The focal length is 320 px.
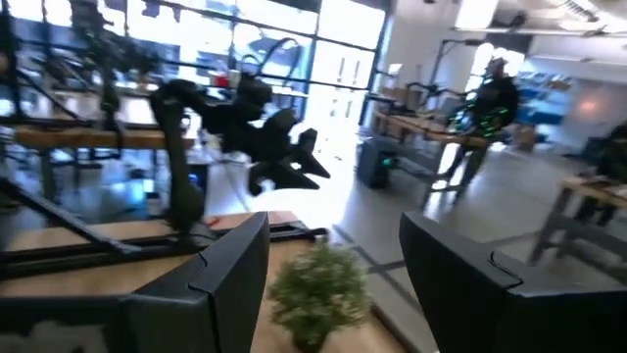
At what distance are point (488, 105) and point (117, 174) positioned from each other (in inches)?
153.03

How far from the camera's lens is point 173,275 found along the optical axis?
0.07 m

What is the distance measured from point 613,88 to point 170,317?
6.68m

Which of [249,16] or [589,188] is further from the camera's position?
[249,16]

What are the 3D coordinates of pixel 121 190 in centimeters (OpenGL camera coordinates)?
(-158.5, -12.7, -265.1)

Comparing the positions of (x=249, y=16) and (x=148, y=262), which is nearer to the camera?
(x=148, y=262)

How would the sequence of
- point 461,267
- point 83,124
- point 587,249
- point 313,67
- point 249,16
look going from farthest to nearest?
point 313,67, point 249,16, point 587,249, point 83,124, point 461,267

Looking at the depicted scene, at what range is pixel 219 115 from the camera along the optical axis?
58.7cm

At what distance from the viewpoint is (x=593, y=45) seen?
482.5 centimetres

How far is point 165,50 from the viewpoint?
4184 mm

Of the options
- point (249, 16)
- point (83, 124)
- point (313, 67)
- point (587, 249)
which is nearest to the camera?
point (83, 124)

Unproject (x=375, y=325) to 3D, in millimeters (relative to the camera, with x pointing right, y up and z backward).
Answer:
(144, -335, -713)

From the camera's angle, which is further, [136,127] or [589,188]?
[589,188]

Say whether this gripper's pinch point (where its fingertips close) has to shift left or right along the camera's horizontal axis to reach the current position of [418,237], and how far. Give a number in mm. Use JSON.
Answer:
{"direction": "right", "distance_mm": 23}

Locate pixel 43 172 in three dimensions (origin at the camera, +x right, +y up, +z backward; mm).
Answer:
(-1292, 17, -1522)

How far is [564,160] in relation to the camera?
5360mm

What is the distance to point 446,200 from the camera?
4.00m

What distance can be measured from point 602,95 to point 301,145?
6.28 meters

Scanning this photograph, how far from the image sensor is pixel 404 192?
4.05m

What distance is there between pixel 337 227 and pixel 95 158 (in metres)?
2.33

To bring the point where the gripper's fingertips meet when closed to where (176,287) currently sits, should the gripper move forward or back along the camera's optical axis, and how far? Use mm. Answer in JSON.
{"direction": "back", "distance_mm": 49}

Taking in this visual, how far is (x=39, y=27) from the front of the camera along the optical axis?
2734mm

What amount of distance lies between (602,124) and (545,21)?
5.978ft

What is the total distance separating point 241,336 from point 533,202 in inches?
211.67

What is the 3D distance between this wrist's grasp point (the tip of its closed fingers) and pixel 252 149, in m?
0.47

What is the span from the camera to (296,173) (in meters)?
0.54

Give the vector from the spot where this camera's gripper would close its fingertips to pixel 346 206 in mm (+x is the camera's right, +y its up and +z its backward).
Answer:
(360, -309, -3299)
